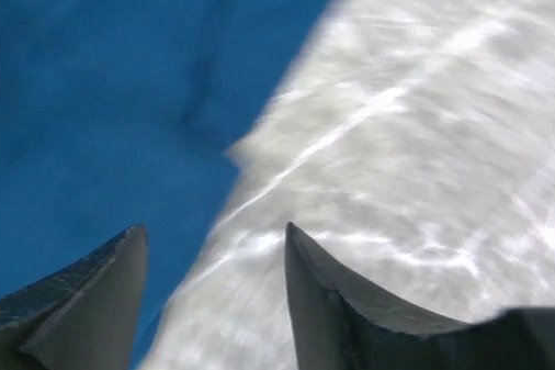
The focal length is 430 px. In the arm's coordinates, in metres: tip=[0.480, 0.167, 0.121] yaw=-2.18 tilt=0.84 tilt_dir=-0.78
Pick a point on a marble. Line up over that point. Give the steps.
Marble: pixel (411, 141)
Where the gripper would land: (191, 207)
Offset right in the image ≈ 0.141 m
Offset up in the image ≈ 0.039 m
Image right, in the arm's axes = (cos(yaw), sin(yaw)) = (cos(-2.18), sin(-2.18)) = (-0.572, -0.820)
Image up, in the arm's axes = (-sin(yaw), cos(yaw)) = (0.820, -0.572)
Move = offset right × image right + offset up × image up = 0.141 × (-0.572, -0.820) + 0.039 × (0.820, -0.572) = (-0.049, -0.138) m
Goal = tip + move = (0.480, 0.167) + (-0.049, -0.138) = (0.431, 0.029) m
Length of the move = √((-0.049)² + (-0.138)²) = 0.146 m
Lined up before the move (within 0.02 m)? 0.146 ≥ 0.02, so no
